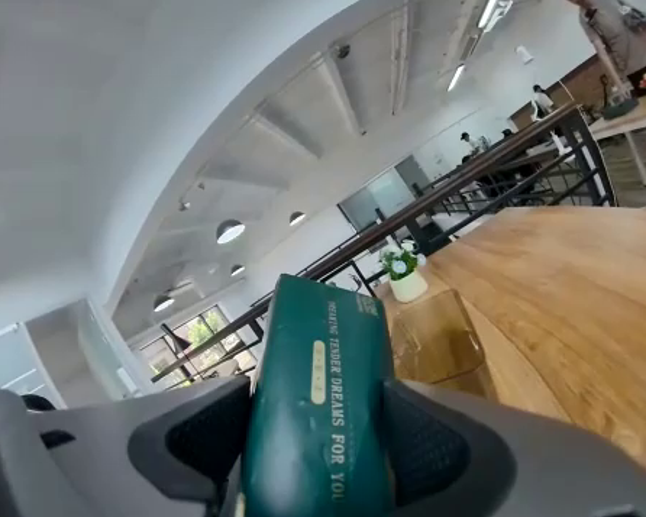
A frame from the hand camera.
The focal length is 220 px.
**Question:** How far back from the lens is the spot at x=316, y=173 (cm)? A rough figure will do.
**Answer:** roughly 605 centimeters

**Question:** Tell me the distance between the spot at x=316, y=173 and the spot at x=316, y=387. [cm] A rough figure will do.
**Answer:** roughly 647 centimeters

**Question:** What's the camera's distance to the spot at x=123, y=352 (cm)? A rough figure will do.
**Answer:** roughly 197 centimeters

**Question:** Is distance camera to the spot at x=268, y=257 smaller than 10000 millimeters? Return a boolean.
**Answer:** true

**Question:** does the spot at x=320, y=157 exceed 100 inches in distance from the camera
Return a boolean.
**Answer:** true

